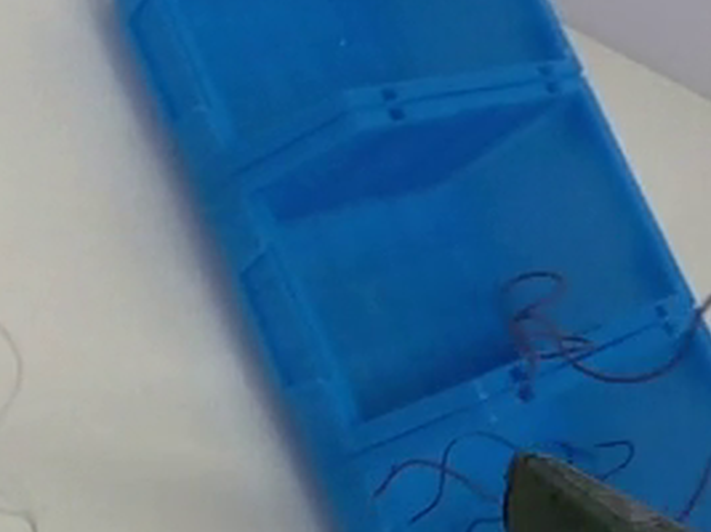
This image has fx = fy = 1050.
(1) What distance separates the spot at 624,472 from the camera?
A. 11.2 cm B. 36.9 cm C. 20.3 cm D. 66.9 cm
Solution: D.
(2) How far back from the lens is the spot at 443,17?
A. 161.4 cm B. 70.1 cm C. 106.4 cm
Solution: B.
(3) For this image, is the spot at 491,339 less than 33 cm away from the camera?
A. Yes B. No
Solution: B.
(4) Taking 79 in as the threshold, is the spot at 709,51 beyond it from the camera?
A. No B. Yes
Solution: A.
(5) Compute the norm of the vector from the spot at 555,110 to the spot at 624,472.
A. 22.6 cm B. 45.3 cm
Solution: A.
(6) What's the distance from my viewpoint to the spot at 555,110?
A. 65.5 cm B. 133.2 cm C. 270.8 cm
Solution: A.
